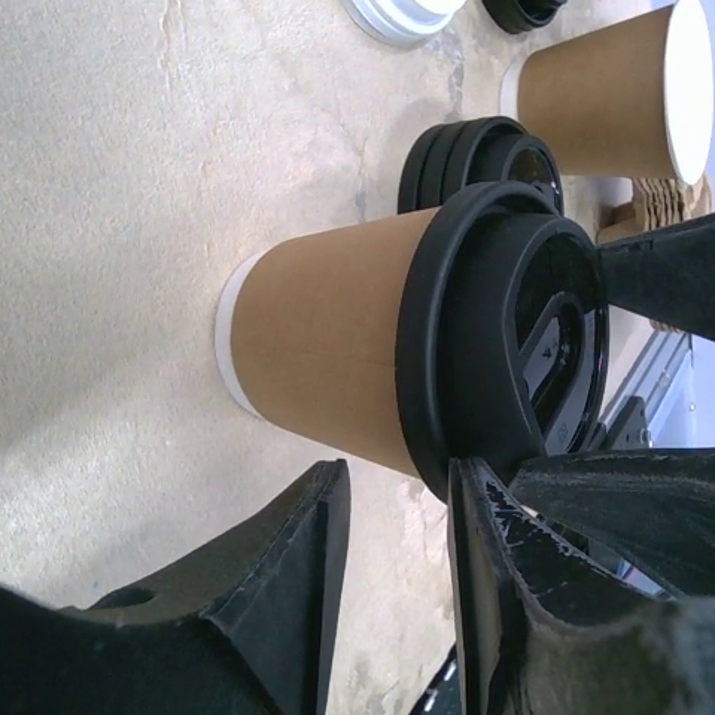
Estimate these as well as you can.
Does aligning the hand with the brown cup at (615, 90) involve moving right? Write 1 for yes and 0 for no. 1
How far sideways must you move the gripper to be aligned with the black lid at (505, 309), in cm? right 2.3 centimetres
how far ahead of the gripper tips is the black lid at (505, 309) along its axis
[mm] 22 millimetres
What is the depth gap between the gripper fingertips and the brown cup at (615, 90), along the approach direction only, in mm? 214 millimetres
